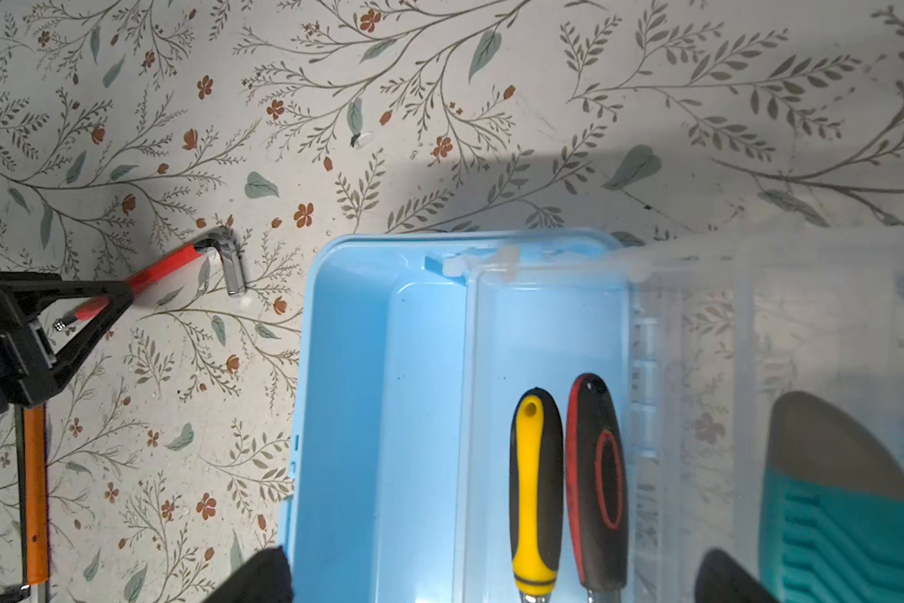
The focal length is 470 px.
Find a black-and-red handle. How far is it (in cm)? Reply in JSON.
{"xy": [596, 464], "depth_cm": 15.9}
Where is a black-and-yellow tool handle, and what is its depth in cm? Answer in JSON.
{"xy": [536, 423], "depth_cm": 16.8}
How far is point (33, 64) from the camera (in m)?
0.430
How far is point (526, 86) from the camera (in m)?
0.280
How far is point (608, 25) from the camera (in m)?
0.268
